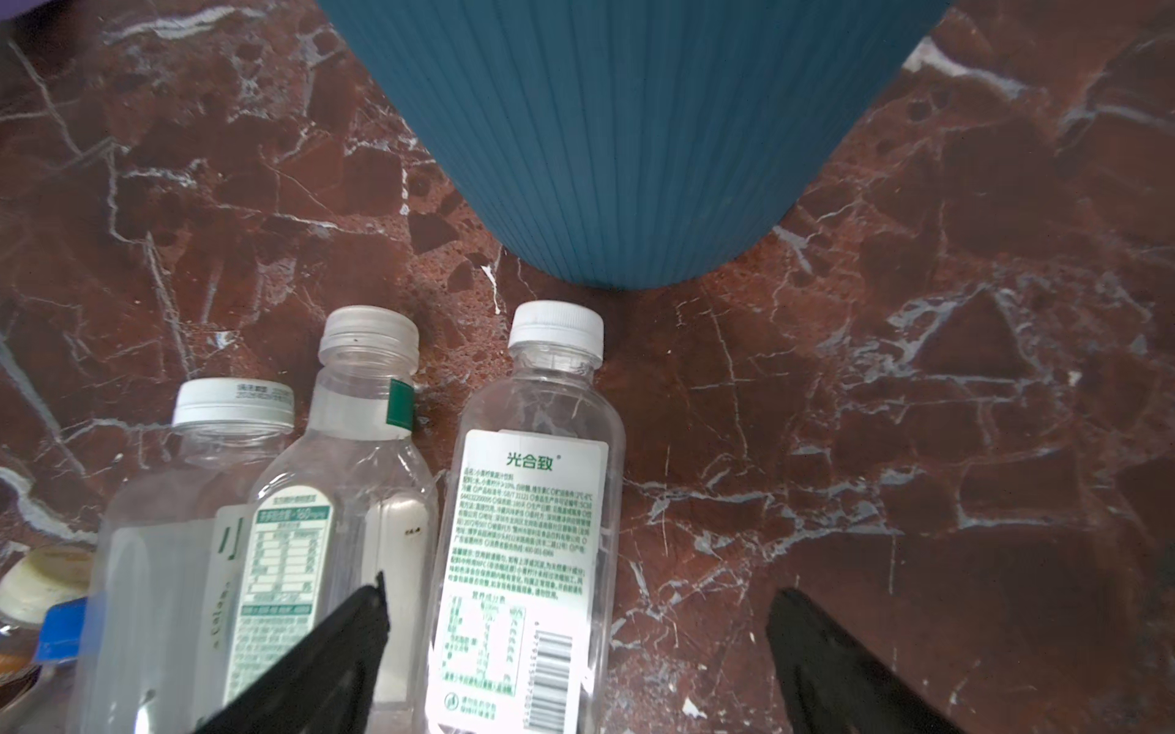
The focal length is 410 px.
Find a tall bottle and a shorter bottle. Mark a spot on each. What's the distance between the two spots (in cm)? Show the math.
Tall bottle: at (524, 572), depth ≈ 14.7 cm
Shorter bottle: at (169, 561), depth ≈ 14.1 cm
Difference in the image plane ≈ 12.1 cm
Depth difference = 14.7 - 14.1 = 0.6 cm
Straight-line distance = sqrt(difference in the image plane^2 + depth difference^2) = sqrt(12.1^2 + 0.6^2) = 12.1 cm
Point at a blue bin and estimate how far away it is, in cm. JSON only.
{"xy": [630, 131], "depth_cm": 10.0}
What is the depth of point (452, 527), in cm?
15.3
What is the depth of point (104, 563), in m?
0.14
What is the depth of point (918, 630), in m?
0.16
